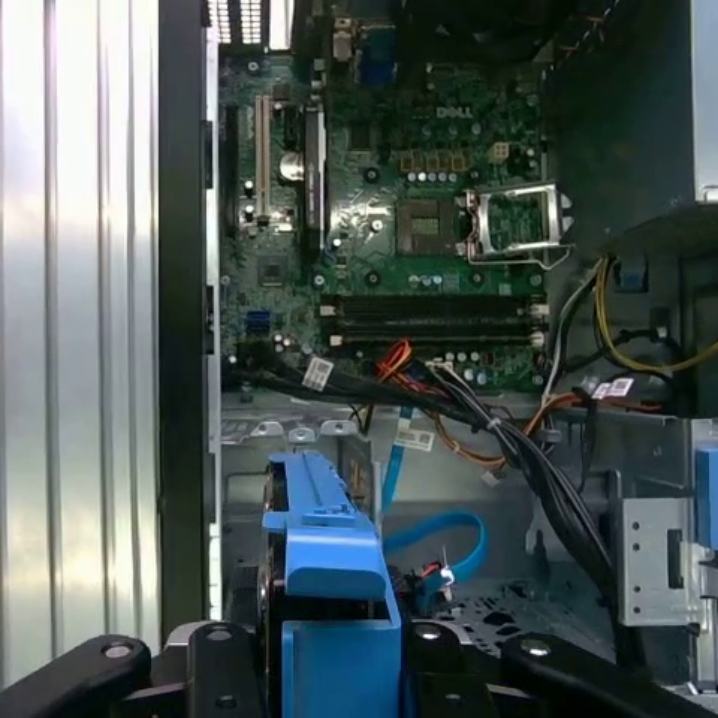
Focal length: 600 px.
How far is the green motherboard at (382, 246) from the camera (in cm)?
44.0
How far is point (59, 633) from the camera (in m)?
0.44
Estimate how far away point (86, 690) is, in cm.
9.4
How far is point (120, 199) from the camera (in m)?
0.44
